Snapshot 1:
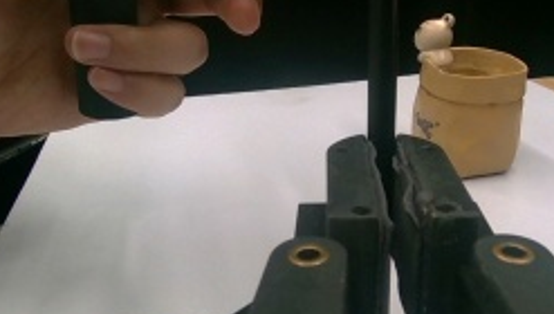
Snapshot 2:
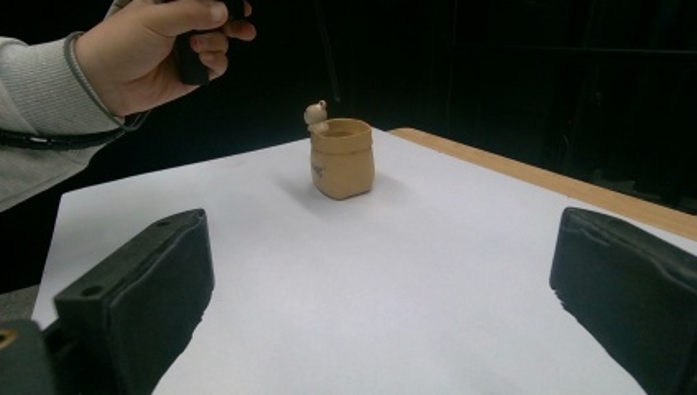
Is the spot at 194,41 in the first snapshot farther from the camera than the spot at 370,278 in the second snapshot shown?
No.

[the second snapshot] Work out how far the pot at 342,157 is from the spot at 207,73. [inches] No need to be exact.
6

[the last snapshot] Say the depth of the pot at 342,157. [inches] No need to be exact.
16

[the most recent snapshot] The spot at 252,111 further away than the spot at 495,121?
No.

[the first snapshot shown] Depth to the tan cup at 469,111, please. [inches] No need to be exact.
12

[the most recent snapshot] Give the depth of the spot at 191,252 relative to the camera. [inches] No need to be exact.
3

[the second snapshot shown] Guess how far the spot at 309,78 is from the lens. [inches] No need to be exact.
47

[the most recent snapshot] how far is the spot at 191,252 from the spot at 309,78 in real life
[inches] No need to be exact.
46

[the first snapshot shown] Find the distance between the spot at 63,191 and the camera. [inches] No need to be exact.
14

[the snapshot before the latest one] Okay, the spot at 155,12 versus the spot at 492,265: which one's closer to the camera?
spot at 492,265

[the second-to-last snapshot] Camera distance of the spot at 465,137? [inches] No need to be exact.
13

